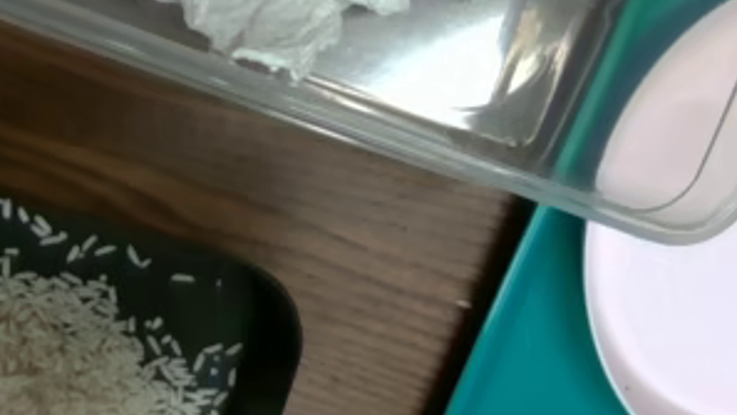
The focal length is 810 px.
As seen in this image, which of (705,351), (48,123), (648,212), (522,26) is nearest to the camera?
(648,212)

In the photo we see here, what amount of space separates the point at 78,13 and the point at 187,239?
2.99 inches

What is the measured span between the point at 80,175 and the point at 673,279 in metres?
0.207

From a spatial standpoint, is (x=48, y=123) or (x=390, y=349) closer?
(x=48, y=123)

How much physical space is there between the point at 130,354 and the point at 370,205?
9.2 cm

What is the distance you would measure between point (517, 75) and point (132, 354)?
0.155 meters

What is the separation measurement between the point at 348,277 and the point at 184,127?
7.3cm

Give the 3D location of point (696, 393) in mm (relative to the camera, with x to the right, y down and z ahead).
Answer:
(123, 70, 301)

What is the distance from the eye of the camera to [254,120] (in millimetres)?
259

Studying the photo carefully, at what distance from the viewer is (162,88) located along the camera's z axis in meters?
0.252

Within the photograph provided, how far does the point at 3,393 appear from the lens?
25.0 cm

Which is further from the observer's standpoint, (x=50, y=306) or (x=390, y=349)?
(x=390, y=349)

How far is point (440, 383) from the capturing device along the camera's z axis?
28.6cm

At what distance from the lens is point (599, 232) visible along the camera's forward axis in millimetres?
272

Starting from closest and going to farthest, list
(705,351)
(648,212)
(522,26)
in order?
1. (648,212)
2. (522,26)
3. (705,351)

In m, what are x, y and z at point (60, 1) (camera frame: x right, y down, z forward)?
(-0.092, -0.061, 0.242)

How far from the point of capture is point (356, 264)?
0.273 meters

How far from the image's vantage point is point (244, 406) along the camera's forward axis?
0.266 meters

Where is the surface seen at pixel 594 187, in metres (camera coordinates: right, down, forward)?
(0.074, -0.006, 0.265)

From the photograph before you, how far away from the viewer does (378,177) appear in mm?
270

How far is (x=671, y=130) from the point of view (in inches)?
10.33

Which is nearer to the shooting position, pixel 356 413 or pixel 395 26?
pixel 395 26

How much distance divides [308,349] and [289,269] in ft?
0.095
